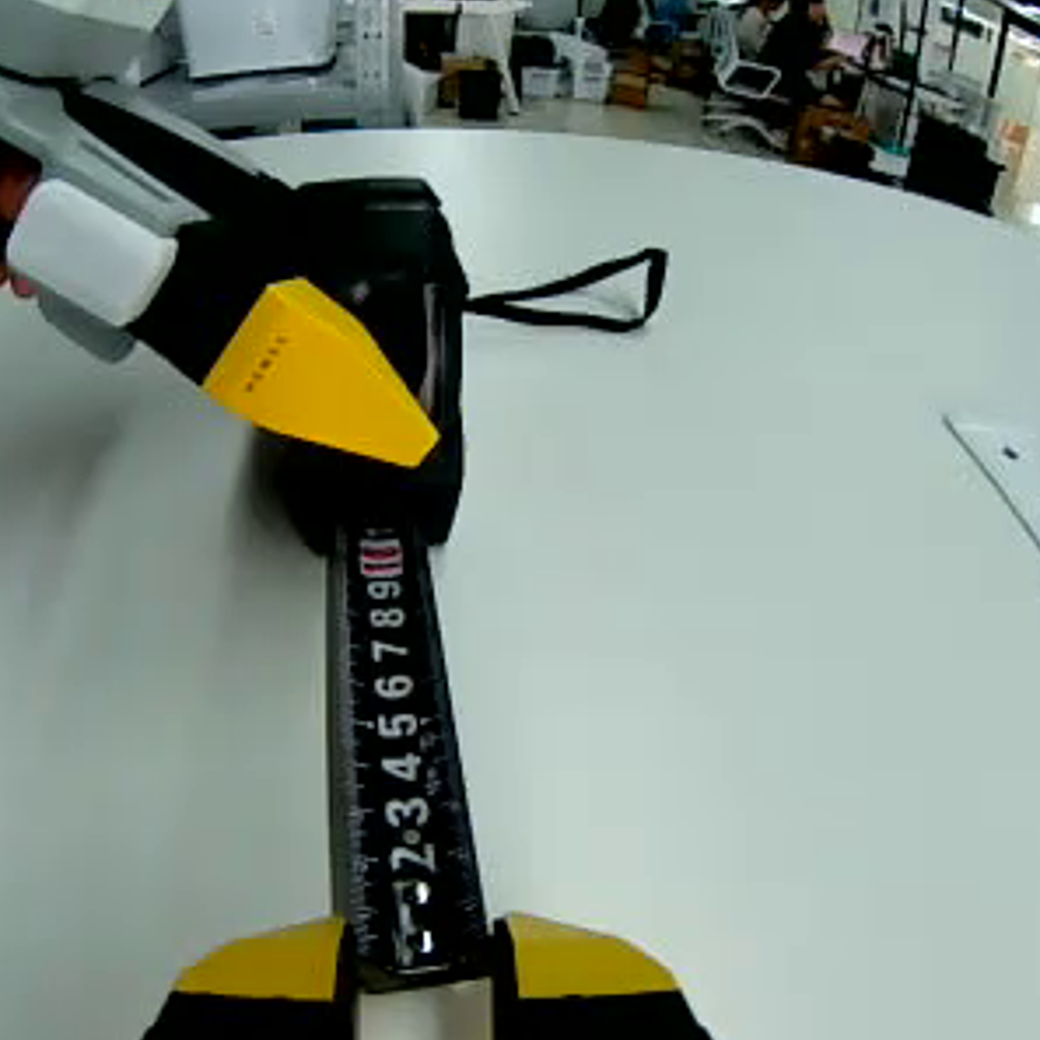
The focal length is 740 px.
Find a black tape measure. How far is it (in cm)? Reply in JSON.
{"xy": [407, 880], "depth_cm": 11.8}
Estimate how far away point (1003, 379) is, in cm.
29.6
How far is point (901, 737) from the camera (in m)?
0.156
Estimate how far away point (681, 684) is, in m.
0.169
